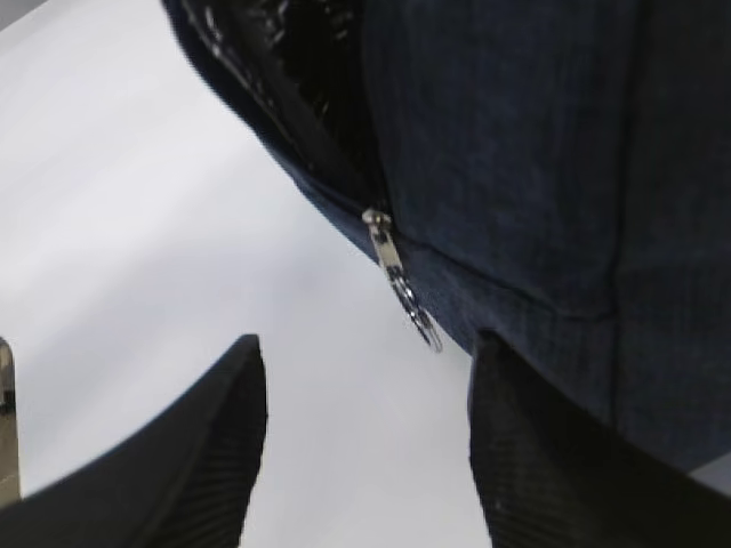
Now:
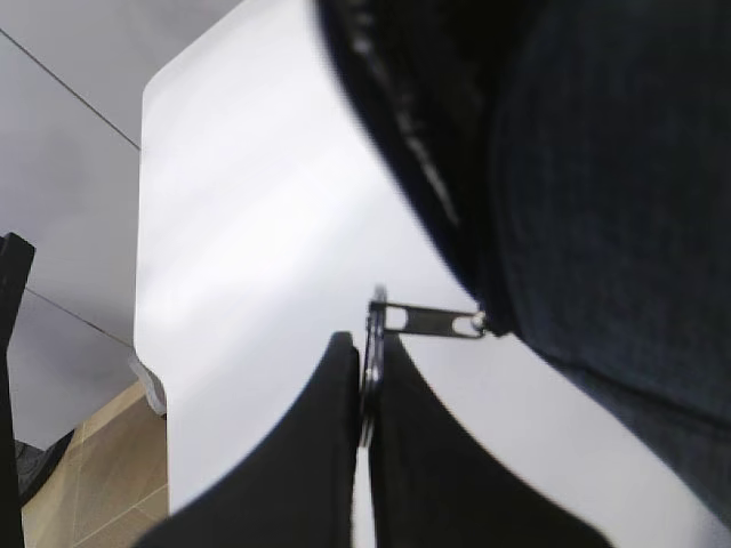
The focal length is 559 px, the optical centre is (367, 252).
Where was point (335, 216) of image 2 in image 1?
[192, 190]
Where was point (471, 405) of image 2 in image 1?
[311, 346]
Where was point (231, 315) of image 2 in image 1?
[84, 285]
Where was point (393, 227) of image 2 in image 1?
[248, 201]
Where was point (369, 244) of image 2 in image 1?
[225, 216]
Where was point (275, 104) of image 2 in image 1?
[130, 81]
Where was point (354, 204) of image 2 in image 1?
[211, 180]
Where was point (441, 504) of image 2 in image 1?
on the gripper
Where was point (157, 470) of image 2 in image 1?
out of view
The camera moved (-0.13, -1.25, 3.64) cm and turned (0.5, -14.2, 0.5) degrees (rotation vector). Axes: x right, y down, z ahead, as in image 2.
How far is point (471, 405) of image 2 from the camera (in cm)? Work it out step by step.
In image 1: (311, 346)
Lens distortion: small
Corrected for the turn = (311, 346) rotated by (-0.5, 14.2, -0.5) degrees = (451, 352)
Shift in y = 352 - 405 = -53 px
Pixels from centre = 352 - 252 = 100 px
Depth = (focal length · move down - pixels from centre · move ahead) / shift = (559 · (-1.25) - 100 · 3.64) / (-53) = (-698.75 - 364) / (-53) = -1062.75 / (-53) = 20.1 cm
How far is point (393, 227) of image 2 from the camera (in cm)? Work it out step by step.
In image 1: (248, 201)
Lens distortion: small
Corrected for the turn = (248, 201) rotated by (-0.5, 14.2, -0.5) degrees = (388, 207)
Shift in y = 207 - 227 = -20 px
Pixels from centre = 207 - 252 = -45 px
Depth = (focal length · move down - pixels from centre · move ahead) / shift = (559 · (-1.25) - (-45) · 3.64) / (-20) = (-698.75 - (-163.8)) / (-20) = -534.95 / (-20) = 26.7 cm
